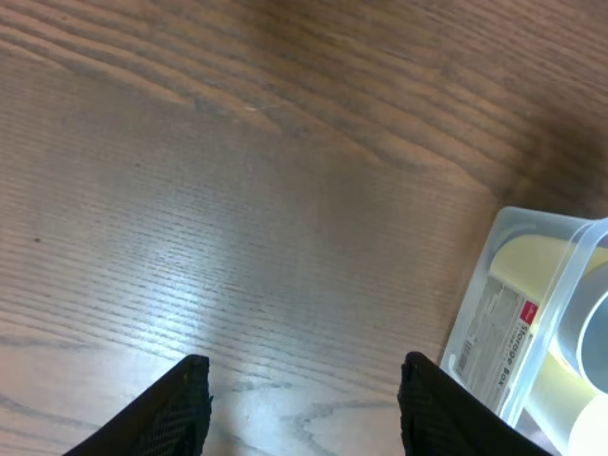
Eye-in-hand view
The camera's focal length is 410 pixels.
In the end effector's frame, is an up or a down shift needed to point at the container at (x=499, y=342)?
Down
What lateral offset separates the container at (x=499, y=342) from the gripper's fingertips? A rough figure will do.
13 centimetres to the right
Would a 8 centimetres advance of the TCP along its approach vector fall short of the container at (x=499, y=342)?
Yep
